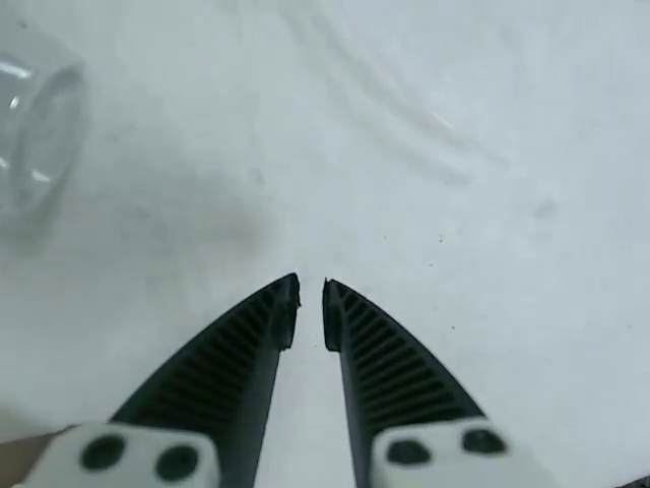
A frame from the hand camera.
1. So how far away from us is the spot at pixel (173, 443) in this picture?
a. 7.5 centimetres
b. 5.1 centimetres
a
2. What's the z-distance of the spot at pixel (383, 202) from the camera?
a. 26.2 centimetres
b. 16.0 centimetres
b
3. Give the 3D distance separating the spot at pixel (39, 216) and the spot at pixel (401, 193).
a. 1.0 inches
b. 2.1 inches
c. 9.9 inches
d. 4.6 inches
d
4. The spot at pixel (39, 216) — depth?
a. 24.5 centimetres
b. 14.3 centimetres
b
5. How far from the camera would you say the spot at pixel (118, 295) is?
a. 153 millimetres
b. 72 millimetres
a
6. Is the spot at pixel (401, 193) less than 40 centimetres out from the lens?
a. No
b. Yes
b
